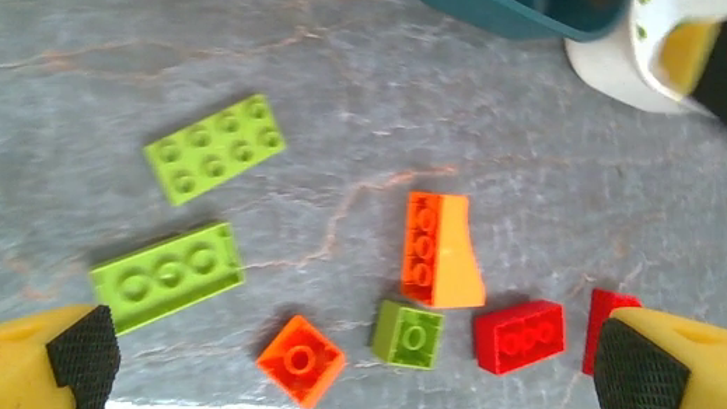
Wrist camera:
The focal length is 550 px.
Work out the camera-relative left/right, up/down and forward/back move that takes the orange wedge located at (440, 250) to the spot where the orange square located at (300, 357) is. (in inches)
left by 3.0 in, then down by 1.9 in, then back by 1.1 in
Hey, can you tell me if the orange square located at (300, 357) is wider than 0.81 in?
yes
If the robot picked up the orange wedge, which way would it have to carry it in the image to reach the red brick located at (521, 334), down or up?
down
If the orange wedge located at (440, 250) marks the destination, how far should the small green square located at (408, 334) travel left/right, up/down and forward/back as the camera sees it? (in inches)
right by 0.7 in, then up by 1.8 in, then forward by 0.0 in
